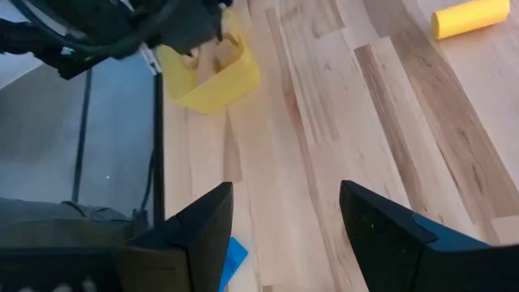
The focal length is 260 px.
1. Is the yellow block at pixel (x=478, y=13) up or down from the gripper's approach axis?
Up
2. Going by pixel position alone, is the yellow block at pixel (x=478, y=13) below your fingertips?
No
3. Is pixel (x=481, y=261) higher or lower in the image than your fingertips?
Lower
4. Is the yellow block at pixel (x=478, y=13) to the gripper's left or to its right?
Right
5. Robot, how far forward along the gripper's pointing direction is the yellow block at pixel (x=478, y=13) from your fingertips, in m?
0.211 meters
